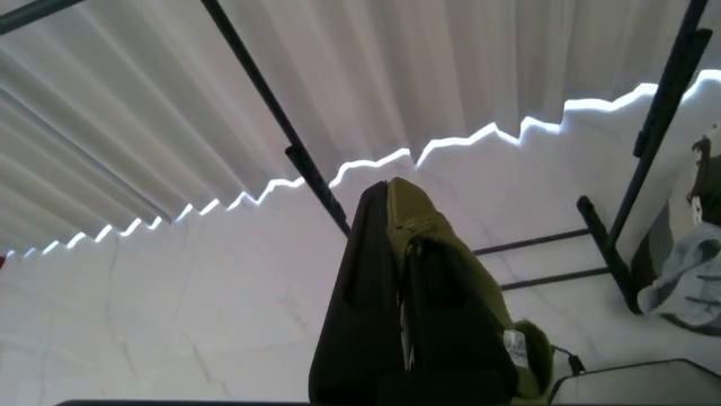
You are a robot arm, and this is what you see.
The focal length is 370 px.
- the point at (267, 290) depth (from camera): 1.5 meters
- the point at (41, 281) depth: 1.9 meters
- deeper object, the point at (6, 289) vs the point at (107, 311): the point at (6, 289)
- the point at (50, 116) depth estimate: 1.4 meters
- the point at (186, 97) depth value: 1.4 meters
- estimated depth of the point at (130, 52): 1.2 meters
